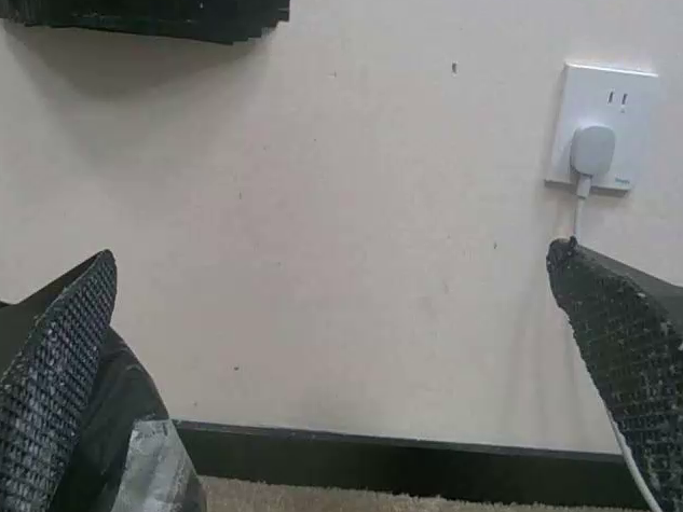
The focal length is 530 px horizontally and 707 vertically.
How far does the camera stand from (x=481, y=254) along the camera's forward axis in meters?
0.563

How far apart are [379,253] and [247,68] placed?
0.196 metres

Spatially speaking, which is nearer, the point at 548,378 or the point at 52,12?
the point at 52,12

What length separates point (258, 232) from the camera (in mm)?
546

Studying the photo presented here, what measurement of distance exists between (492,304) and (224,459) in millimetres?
327

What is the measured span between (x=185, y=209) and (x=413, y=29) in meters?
0.265

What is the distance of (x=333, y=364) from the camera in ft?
1.945

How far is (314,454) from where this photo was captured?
1.985 feet

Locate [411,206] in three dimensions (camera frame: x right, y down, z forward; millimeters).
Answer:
(71, -38, 544)

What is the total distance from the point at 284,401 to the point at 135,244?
215 mm

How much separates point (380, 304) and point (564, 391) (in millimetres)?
226

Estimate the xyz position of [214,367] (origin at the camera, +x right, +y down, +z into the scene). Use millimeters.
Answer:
(-146, 96, 587)

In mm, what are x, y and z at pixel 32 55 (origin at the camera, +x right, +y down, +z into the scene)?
(-304, -149, 483)

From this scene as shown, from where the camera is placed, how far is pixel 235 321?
1.880ft

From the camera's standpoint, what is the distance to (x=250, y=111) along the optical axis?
1.673 ft

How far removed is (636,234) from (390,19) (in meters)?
0.305

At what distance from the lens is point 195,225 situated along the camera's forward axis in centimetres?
54.0

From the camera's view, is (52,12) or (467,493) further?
(467,493)

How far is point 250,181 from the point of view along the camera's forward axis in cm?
53.0

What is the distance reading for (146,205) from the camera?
1.744 ft
